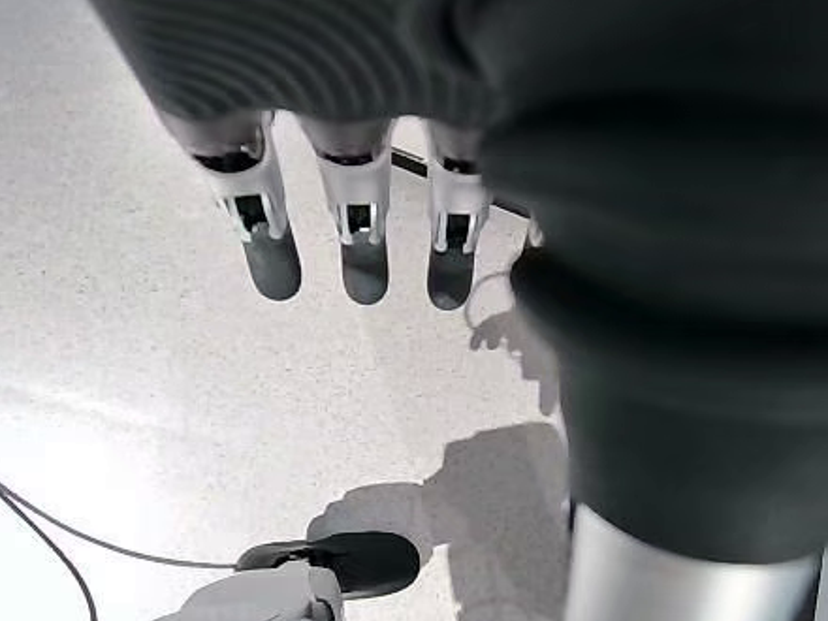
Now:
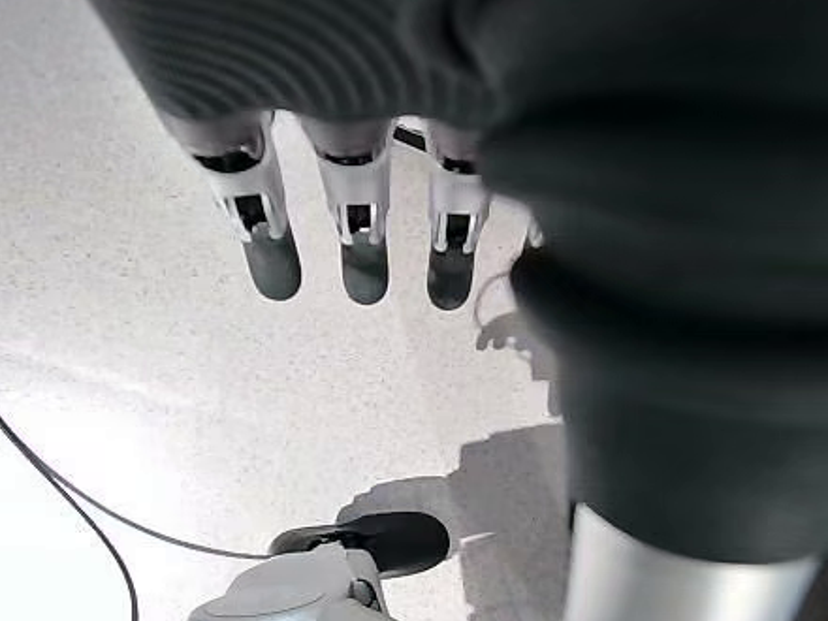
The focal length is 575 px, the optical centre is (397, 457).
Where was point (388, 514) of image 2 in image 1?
[360, 532]
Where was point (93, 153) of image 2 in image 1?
[47, 169]
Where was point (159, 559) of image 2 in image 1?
[122, 574]
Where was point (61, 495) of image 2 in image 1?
[17, 515]
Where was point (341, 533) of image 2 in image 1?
[310, 550]
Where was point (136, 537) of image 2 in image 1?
[98, 552]
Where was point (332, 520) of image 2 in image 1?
[301, 534]
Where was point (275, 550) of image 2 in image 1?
[243, 565]
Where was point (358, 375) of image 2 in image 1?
[324, 387]
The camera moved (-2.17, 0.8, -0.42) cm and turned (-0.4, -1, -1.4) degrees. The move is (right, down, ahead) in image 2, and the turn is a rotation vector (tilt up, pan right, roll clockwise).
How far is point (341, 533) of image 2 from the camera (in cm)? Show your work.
Same point in image 1: (310, 550)
Lens distortion: small
Without the rotation = (310, 550) rotated by (0.4, 1, 1.4) degrees = (318, 544)
Disparity in x = 318 - 341 = -23 px
Pixels from centre = 318 - 397 = -79 px
Depth = (focal length * move right - pixels from centre * move ahead) / disparity = (575 * (-2.17) - (-79) * (-0.42)) / (-23) = (-1247.75 - 33.18) / (-23) = -1280.93 / (-23) = 55.7 cm
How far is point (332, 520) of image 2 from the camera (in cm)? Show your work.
Same point in image 1: (301, 534)
Lens distortion: small
Without the rotation = (301, 534) rotated by (0.4, 1, 1.4) degrees = (310, 527)
Disparity in x = 310 - 332 = -22 px
Pixels from centre = 310 - 397 = -87 px
Depth = (focal length * move right - pixels from centre * move ahead) / disparity = (575 * (-2.17) - (-87) * (-0.42)) / (-22) = (-1247.75 - 36.54) / (-22) = -1284.29 / (-22) = 58.4 cm
